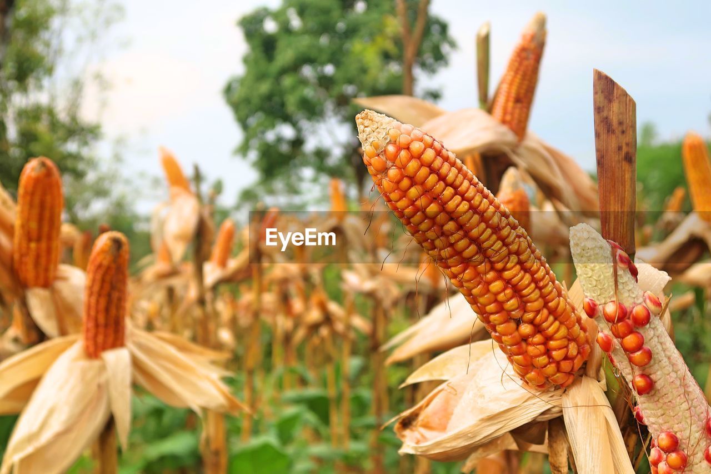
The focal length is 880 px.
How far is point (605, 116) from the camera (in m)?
0.43
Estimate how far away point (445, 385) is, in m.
0.51
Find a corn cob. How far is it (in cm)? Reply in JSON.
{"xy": [477, 249], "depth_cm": 43.2}
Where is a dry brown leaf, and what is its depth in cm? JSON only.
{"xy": [474, 411], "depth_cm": 48.7}
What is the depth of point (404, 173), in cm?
41.9
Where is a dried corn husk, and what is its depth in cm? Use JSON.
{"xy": [500, 141], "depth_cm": 70.0}
